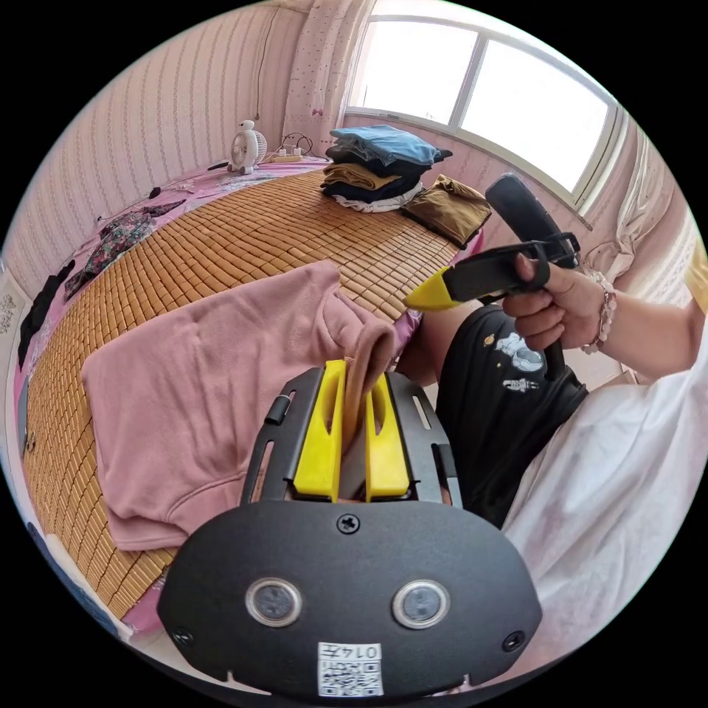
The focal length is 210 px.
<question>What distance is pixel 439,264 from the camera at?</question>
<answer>The distance from the camera to pixel 439,264 comes out to 48.0cm.</answer>
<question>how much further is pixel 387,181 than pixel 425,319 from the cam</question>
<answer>The distance from the camera to pixel 387,181 exceeds that to pixel 425,319 by 7.7cm.</answer>
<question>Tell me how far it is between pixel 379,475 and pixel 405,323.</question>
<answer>The distance from pixel 379,475 to pixel 405,323 is 36.1cm.</answer>
